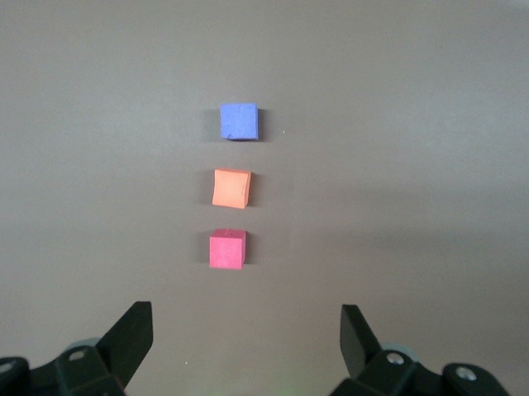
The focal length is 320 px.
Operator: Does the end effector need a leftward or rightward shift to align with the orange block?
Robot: Left.
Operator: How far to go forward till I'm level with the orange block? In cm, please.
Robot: 42 centimetres.
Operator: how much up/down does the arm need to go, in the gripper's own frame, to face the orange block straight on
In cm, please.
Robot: Up: 6 centimetres.
